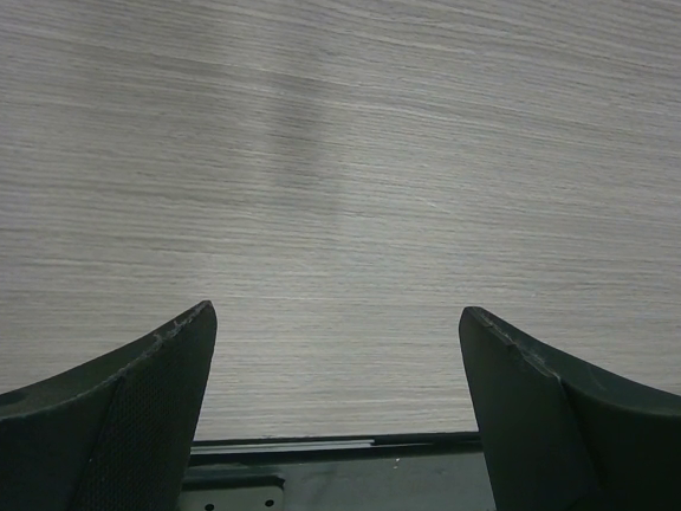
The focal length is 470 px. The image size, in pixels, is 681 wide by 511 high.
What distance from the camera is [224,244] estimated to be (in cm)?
26.7

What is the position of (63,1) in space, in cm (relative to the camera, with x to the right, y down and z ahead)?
(-12.8, -11.7, 21.6)

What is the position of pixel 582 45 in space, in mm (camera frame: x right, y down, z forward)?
(147, -128, 276)

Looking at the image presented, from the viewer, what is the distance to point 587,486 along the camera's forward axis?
72 millimetres

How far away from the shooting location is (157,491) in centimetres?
10.1

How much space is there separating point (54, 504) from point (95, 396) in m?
0.02

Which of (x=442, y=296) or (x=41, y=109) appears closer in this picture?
(x=41, y=109)

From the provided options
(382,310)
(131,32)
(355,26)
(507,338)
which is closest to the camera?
(507,338)

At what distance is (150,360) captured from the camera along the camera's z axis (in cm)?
9.8

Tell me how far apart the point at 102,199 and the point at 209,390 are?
132mm

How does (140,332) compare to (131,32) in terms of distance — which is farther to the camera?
(140,332)

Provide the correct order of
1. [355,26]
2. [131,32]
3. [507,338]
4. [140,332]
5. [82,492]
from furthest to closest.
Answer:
[140,332]
[355,26]
[131,32]
[507,338]
[82,492]

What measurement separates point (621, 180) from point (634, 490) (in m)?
0.31

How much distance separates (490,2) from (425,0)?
0.04 metres

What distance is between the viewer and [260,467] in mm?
322

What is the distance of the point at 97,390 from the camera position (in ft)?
0.26

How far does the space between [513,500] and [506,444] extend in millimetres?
12

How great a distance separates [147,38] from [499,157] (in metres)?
0.21

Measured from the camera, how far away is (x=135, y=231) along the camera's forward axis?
0.836ft

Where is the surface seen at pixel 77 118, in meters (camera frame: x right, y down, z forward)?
(-0.131, -0.068, 0.232)

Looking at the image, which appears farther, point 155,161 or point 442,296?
point 442,296

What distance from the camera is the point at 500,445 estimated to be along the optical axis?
110 millimetres

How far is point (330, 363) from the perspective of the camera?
0.31m
